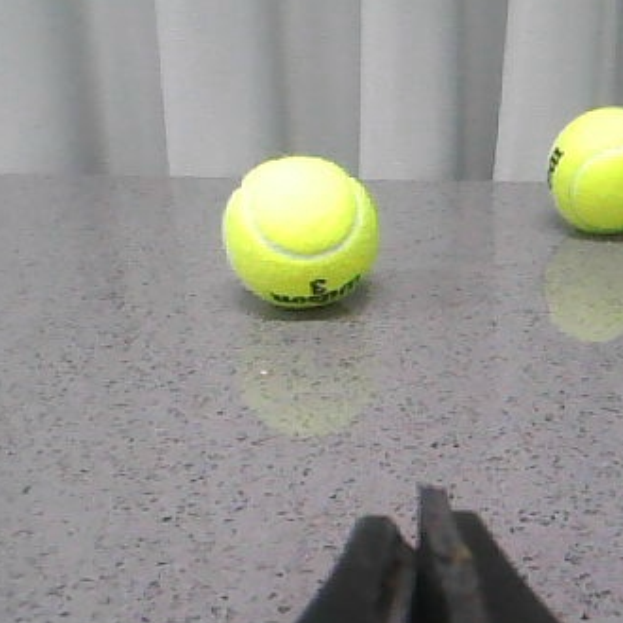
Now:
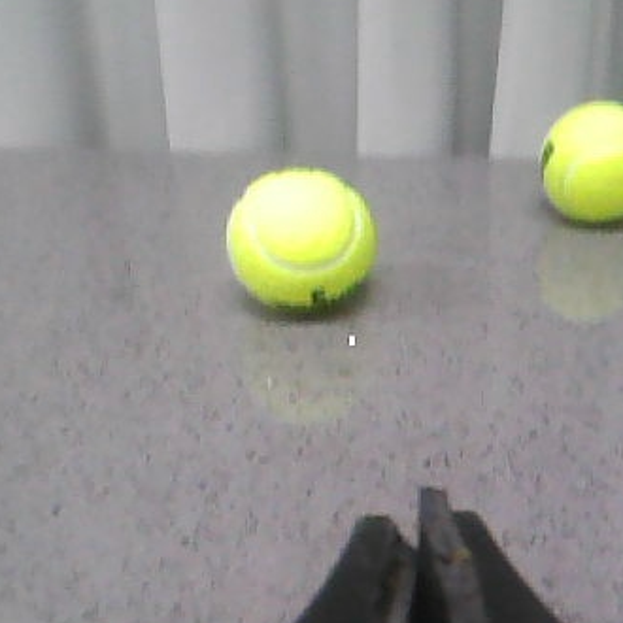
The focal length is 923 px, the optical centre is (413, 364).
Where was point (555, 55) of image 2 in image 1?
[561, 76]
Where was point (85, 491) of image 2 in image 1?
[60, 472]
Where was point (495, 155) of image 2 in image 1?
[499, 177]
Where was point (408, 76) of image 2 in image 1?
[412, 98]
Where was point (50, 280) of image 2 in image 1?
[37, 283]
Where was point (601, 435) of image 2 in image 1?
[621, 418]
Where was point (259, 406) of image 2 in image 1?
[252, 393]
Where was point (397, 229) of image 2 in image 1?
[400, 239]
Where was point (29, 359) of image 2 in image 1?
[9, 352]
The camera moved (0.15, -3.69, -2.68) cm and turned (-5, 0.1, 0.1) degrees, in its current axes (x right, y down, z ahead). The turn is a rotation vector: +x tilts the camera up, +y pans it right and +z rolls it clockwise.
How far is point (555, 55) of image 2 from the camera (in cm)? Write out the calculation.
Same point in image 1: (561, 76)
Lens distortion: small
Corrected for the turn = (561, 76) rotated by (5, -0.1, -0.1) degrees = (563, -15)
Disparity in y = -15 − 55 = -70 px
Pixels from centre = -15 − 364 = -379 px
Depth = (focal length × move down − pixels from centre × move ahead) ÷ disparity = (923 × (-3.69) − (-379) × (-2.68)) ÷ (-70) = (-3405.87 − 1015.72) ÷ (-70) = -4421.59 ÷ (-70) = 63.2 cm
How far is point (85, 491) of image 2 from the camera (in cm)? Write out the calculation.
Same point in image 1: (60, 472)
Lens distortion: small
Corrected for the turn = (60, 472) rotated by (5, -0.1, -0.1) degrees = (61, 392)
Disparity in y = 392 − 491 = -99 px
Pixels from centre = 392 − 364 = 28 px
Depth = (focal length × move down − pixels from centre × move ahead) ÷ disparity = (923 × (-3.69) − 28 × (-2.68)) ÷ (-99) = (-3405.87 − (-75.04)) ÷ (-99) = -3330.83 ÷ (-99) = 33.6 cm
